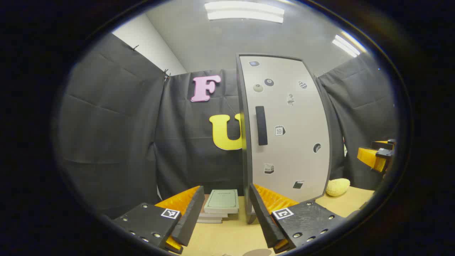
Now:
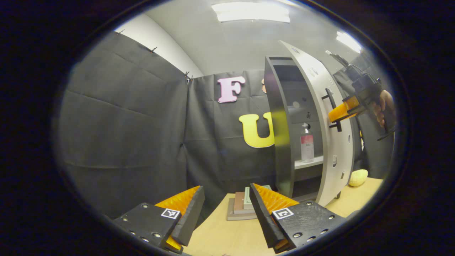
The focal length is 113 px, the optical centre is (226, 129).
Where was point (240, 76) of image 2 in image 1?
[216, 75]
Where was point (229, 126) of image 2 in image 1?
[199, 126]
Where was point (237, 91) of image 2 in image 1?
[211, 90]
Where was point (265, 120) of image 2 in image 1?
[237, 121]
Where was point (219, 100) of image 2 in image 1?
[192, 99]
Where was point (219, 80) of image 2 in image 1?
[194, 79]
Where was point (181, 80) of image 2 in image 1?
[158, 78]
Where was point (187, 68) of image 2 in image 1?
[167, 65]
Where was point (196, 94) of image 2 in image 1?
[171, 92]
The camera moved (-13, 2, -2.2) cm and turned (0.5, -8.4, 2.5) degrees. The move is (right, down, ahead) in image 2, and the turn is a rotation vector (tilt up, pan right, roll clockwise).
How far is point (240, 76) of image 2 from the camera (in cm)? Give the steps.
In image 1: (216, 75)
Lens distortion: too large to triangulate
Depth by eye ≈ 121.4 cm
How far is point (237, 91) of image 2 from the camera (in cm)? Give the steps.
In image 1: (211, 90)
Lens distortion: too large to triangulate
Depth by eye ≈ 115.2 cm
